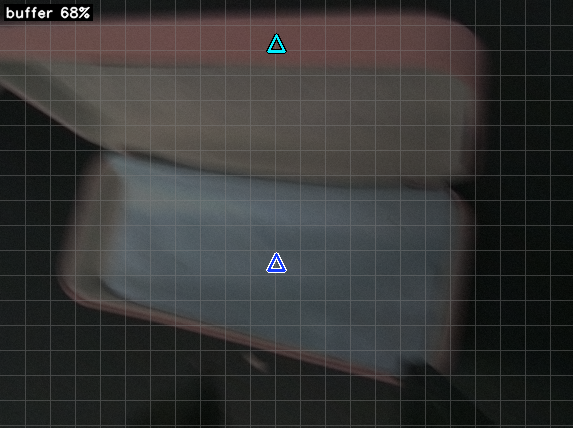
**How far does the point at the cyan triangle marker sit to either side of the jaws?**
0.8 cm left

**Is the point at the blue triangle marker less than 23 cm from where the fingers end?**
Yes

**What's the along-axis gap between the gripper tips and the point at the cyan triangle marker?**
Around 5.4 cm

